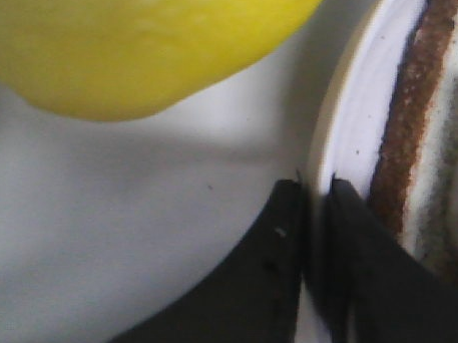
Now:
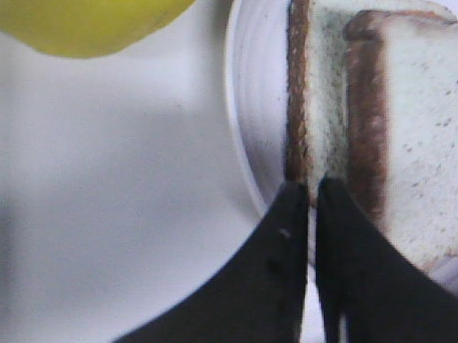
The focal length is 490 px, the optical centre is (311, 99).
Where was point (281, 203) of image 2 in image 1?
on the gripper
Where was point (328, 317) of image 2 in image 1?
on the gripper
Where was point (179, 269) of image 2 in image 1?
out of view
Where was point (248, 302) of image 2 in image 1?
on the gripper
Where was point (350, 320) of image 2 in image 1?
on the gripper
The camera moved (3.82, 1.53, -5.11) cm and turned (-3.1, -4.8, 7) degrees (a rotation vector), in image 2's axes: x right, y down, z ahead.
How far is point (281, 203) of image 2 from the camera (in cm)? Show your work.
Match in image 1: it moves with the camera, so can't triangulate
Depth ≈ 10.7 cm
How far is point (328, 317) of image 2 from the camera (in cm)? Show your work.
Match in image 1: it moves with the camera, so can't triangulate
Depth ≈ 10.0 cm
